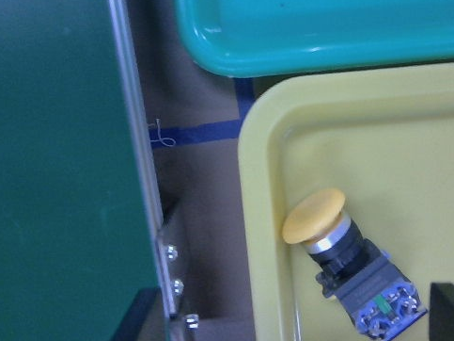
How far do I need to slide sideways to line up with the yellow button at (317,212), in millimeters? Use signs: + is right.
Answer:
16
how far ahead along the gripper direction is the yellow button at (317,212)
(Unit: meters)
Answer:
0.058
